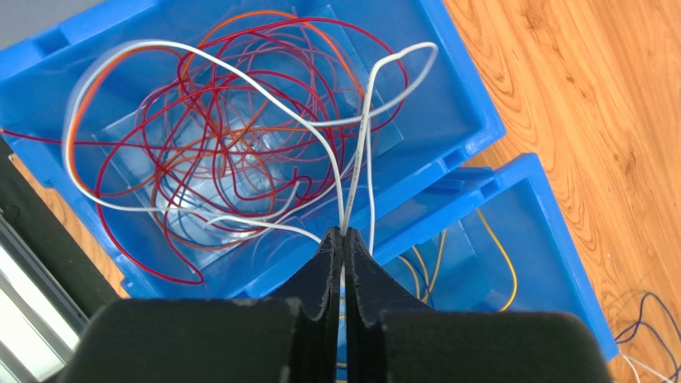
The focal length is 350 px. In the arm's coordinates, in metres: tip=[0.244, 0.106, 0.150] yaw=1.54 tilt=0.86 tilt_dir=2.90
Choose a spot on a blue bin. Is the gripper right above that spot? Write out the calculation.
Blue bin: pixel (445, 126)
Spot straight below the gripper: (306, 211)
Error right in the picture ≈ 0.082 m
Error up in the picture ≈ 0.061 m
Picture right, in the arm's axes = (cos(yaw), sin(yaw)) = (cos(1.54), sin(1.54)) = (0.031, 1.000)
Picture up, in the arm's axes = (-sin(yaw), cos(yaw)) = (-1.000, 0.031)
Move = error right * picture right + error up * picture up = 0.082 * (0.031, 1.000) + 0.061 * (-1.000, 0.031) = (-0.058, 0.084) m
Target = tip + move = (0.244, 0.106) + (-0.058, 0.084) = (0.186, 0.190) m
Distance to move = sqrt((-0.058)^2 + 0.084^2) = 0.102 m
Lined up (within 0.02 m)? 0.102 >= 0.02, so no
